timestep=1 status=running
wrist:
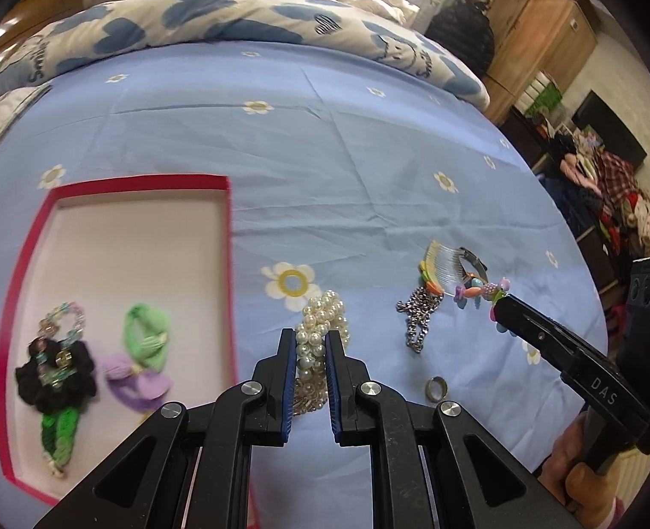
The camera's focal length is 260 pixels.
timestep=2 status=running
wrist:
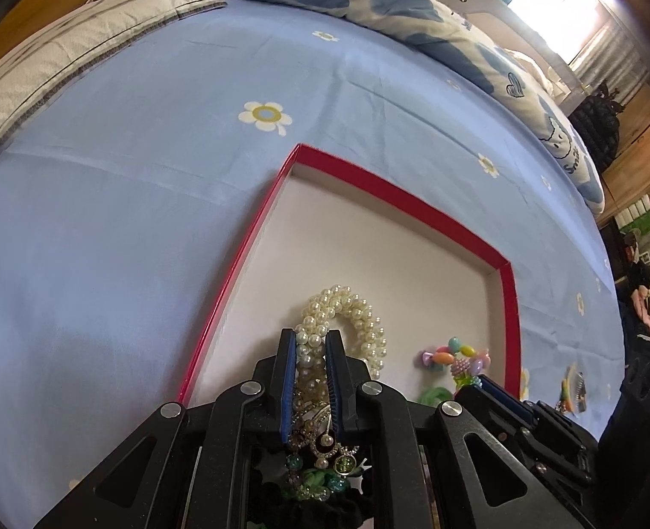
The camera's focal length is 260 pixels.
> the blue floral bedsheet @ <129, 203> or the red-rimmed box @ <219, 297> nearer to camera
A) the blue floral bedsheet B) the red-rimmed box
B) the red-rimmed box
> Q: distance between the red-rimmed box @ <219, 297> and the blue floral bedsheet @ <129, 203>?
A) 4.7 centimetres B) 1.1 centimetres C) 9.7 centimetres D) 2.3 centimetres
C) 9.7 centimetres
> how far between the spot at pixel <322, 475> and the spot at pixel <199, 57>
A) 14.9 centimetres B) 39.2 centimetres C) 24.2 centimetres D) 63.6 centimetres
B) 39.2 centimetres
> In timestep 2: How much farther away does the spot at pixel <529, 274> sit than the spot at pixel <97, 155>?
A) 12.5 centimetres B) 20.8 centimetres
A) 12.5 centimetres
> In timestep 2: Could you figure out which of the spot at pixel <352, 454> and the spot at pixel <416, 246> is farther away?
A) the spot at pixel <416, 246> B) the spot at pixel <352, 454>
A) the spot at pixel <416, 246>
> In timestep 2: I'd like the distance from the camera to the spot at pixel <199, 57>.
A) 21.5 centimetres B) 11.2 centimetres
A) 21.5 centimetres
